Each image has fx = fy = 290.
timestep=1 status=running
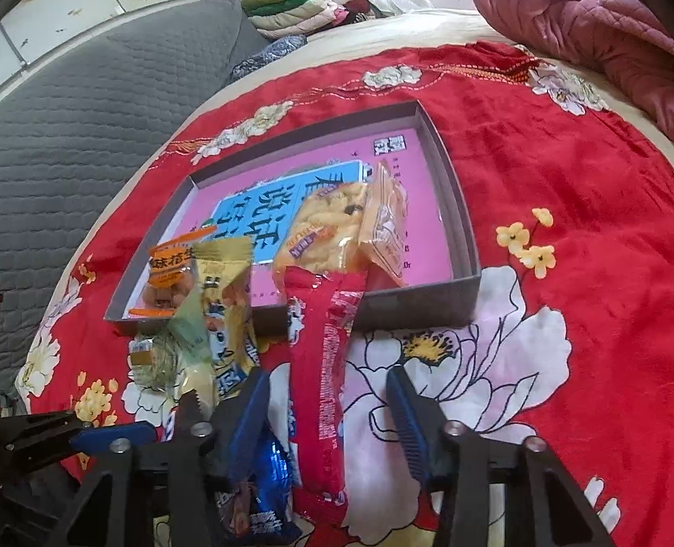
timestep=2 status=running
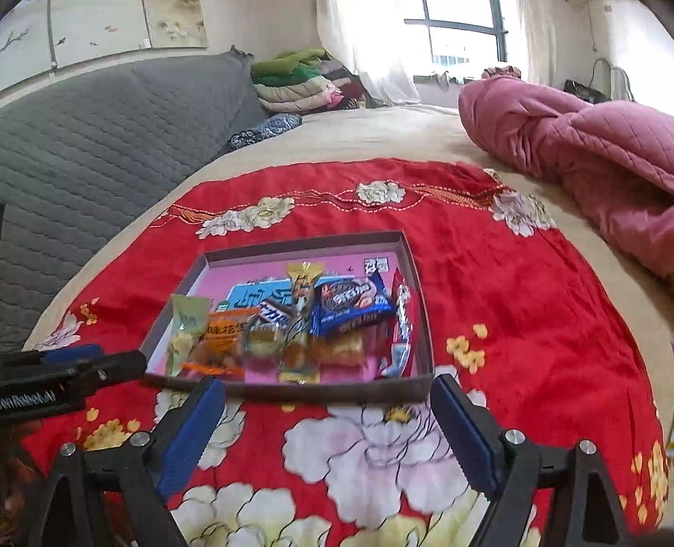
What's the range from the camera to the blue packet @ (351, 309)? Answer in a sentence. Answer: The depth of the blue packet @ (351, 309) is 237mm.
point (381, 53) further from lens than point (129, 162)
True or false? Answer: true
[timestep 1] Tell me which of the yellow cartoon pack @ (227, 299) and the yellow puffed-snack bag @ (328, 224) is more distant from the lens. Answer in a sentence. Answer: Ranking the yellow cartoon pack @ (227, 299) and the yellow puffed-snack bag @ (328, 224) by depth, the farther comes out as the yellow puffed-snack bag.
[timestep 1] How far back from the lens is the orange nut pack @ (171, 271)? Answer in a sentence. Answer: The camera sees the orange nut pack @ (171, 271) at a depth of 189mm.
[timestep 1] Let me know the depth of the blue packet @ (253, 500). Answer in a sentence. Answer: From where the picture was taken, the blue packet @ (253, 500) is about 85mm away.
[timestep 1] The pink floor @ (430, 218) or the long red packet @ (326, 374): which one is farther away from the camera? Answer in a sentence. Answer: In terms of distance to the camera, between the pink floor @ (430, 218) and the long red packet @ (326, 374) the larger belongs to the pink floor.
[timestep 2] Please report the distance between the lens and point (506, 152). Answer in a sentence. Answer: Along the camera's viewing axis, point (506, 152) is 596mm out.
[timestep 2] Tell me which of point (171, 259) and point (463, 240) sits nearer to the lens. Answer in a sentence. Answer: In the depth comparison of point (171, 259) and point (463, 240), the closer one is point (463, 240).
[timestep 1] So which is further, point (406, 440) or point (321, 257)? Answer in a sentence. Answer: Of the pair point (406, 440) and point (321, 257), the one farther out is point (321, 257).
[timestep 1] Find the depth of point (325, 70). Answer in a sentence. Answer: The camera's distance to point (325, 70) comes out to 491mm.
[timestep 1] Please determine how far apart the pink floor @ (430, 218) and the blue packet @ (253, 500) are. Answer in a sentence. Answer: The pink floor @ (430, 218) and the blue packet @ (253, 500) are 184mm apart.
